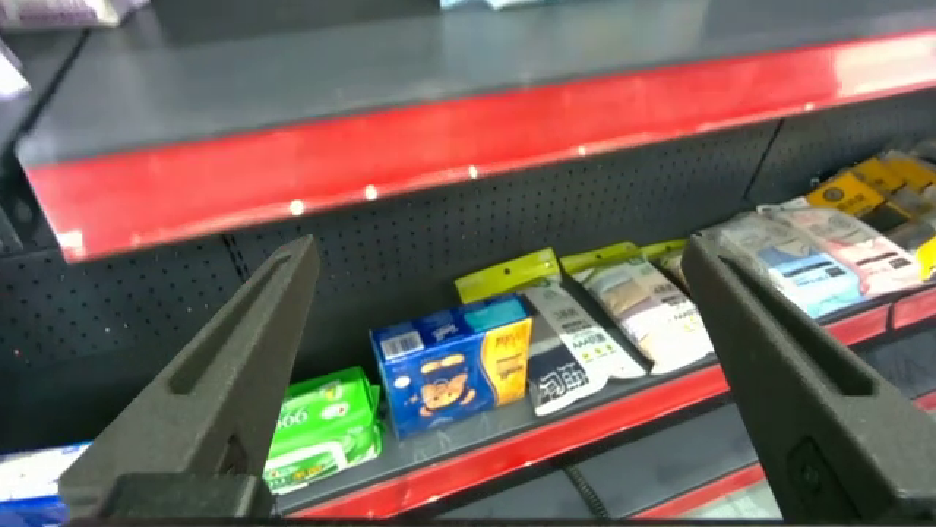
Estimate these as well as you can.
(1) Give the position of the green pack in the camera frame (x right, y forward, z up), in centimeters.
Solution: (-13.7, 46.0, -15.8)
